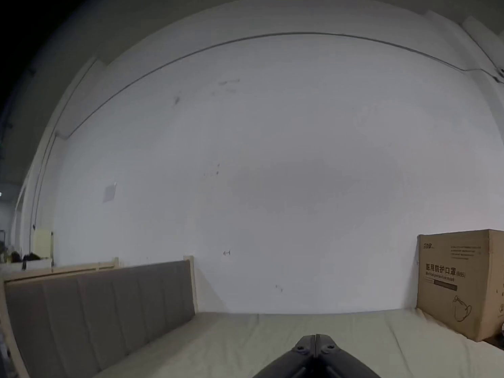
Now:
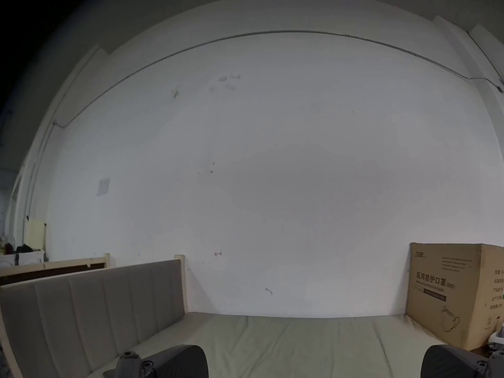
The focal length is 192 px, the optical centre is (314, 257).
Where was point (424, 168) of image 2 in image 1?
[427, 160]
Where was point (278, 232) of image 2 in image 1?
[286, 229]
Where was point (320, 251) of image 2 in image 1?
[328, 247]
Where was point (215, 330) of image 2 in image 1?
[225, 328]
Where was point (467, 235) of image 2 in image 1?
[474, 226]
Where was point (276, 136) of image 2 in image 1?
[279, 136]
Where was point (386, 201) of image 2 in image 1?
[392, 194]
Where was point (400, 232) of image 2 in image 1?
[408, 225]
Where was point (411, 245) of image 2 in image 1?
[419, 237]
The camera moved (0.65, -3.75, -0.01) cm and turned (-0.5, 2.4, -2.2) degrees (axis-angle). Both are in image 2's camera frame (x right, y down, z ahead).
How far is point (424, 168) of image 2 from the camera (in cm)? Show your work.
In image 1: (427, 160)
Lens distortion: too large to triangulate
Estimated depth ~ 118.8 cm
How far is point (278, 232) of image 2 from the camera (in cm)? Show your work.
In image 1: (286, 229)
Lens distortion: small
Corrected for the turn = (286, 229) rotated by (0.5, -2.4, 2.2) degrees = (279, 226)
Shift in y = 226 - 232 = -6 px, too small to triangulate
Estimated depth ~ 113.8 cm
